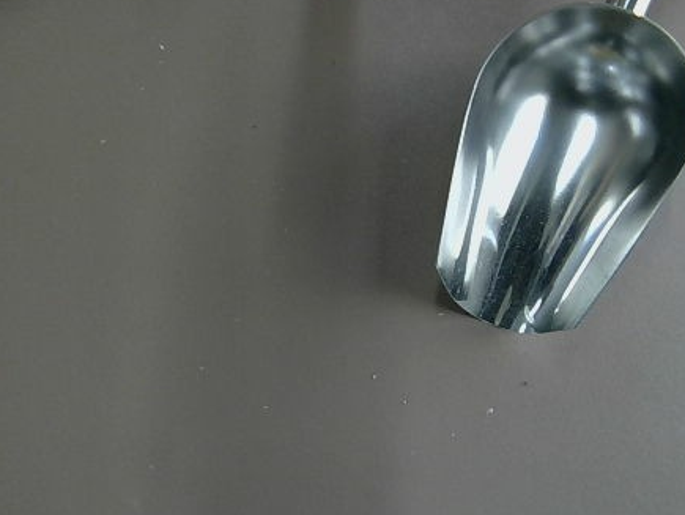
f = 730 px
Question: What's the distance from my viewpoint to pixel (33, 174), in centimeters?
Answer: 38 centimeters

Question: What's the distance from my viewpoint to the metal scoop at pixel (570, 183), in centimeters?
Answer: 32 centimeters

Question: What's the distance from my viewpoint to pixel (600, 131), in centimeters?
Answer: 32 centimeters

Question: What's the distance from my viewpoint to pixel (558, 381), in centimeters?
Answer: 34 centimeters

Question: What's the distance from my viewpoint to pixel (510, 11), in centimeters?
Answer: 36 centimeters

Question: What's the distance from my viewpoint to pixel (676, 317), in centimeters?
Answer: 34 centimeters

